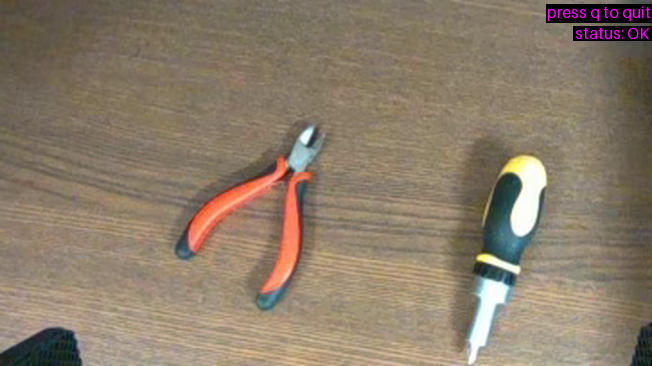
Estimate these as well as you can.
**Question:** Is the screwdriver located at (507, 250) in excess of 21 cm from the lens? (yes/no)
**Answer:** yes

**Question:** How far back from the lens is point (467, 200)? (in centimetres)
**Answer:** 35.0 cm

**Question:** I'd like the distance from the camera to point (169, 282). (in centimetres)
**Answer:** 34.7 cm

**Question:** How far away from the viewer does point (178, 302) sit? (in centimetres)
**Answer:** 34.5 cm

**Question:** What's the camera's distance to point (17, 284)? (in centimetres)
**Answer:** 35.1 cm

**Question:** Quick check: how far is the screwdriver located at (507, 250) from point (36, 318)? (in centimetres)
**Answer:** 26.9 cm

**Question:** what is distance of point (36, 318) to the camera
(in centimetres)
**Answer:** 34.6 cm

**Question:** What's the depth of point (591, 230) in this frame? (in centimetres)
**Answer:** 34.3 cm

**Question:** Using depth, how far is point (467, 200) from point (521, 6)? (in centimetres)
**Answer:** 14.0 cm

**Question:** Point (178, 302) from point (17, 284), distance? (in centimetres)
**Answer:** 9.5 cm

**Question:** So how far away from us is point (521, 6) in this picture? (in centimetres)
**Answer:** 37.9 cm

